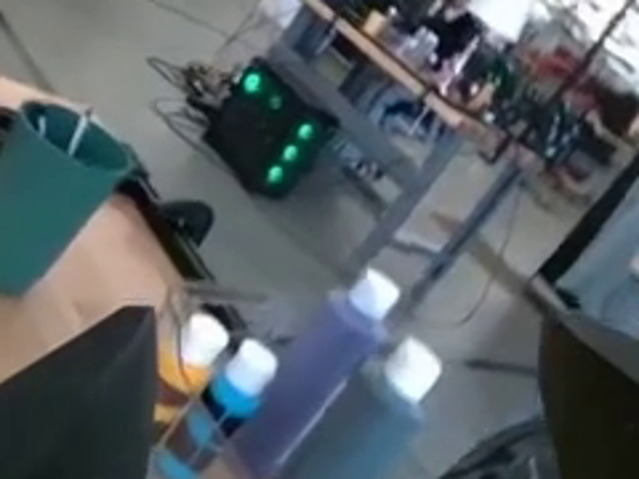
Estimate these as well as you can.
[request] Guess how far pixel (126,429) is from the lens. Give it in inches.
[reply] 3.5 inches.
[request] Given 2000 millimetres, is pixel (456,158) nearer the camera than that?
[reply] No.
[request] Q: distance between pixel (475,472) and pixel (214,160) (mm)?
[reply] 2133 millimetres.
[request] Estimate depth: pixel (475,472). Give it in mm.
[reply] 2161 millimetres.
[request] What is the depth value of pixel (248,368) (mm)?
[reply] 522 millimetres.
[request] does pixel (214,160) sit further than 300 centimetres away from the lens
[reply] Yes.
